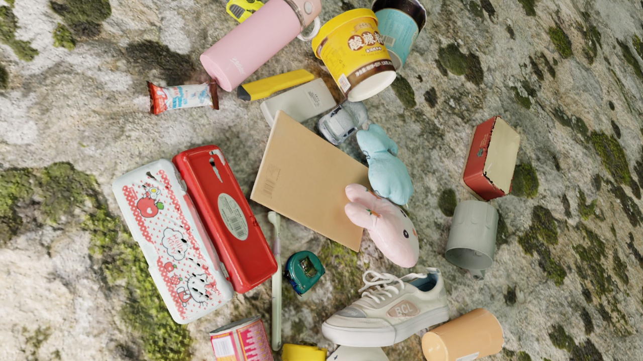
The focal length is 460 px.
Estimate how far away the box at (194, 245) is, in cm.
58.8
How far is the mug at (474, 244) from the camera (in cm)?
85.4
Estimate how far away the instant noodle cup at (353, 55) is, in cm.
77.1
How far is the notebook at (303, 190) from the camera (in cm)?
71.6
